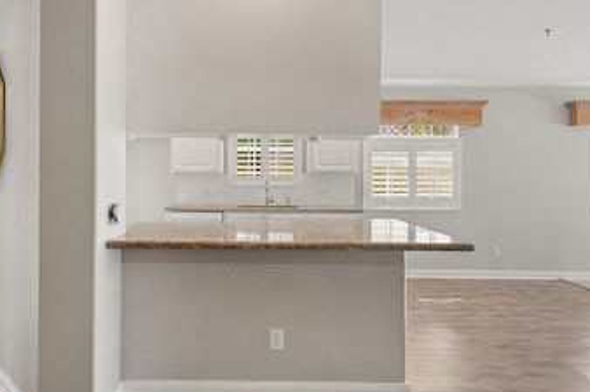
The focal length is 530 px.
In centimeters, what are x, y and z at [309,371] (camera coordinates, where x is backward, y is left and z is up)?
(-289, -7, -94)

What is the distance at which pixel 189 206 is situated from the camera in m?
5.74

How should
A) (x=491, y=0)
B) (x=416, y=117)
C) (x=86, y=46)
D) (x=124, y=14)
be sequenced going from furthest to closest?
1. (x=416, y=117)
2. (x=491, y=0)
3. (x=124, y=14)
4. (x=86, y=46)

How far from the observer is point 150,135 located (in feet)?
9.97

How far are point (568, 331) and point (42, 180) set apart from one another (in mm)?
4024

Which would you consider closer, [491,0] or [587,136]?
[491,0]

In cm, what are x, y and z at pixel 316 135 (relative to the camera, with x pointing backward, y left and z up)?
(-311, -12, 36)

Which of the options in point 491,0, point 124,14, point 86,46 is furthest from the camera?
point 491,0

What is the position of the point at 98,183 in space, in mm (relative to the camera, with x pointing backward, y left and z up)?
(-2415, 915, 59)

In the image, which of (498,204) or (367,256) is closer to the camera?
(367,256)

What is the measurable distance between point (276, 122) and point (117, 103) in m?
0.88

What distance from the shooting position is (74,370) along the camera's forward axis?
2.41 m

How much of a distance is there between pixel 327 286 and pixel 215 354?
0.70 meters

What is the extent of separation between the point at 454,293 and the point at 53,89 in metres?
4.71

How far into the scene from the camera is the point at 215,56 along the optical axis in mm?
2957

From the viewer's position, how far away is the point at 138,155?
6407 mm

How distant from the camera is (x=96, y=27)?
236 centimetres

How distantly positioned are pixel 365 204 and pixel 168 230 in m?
4.04

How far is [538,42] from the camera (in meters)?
5.42

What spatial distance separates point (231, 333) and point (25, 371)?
3.38 ft

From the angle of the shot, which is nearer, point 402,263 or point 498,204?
point 402,263

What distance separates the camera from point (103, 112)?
97.2 inches

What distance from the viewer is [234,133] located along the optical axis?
3062mm
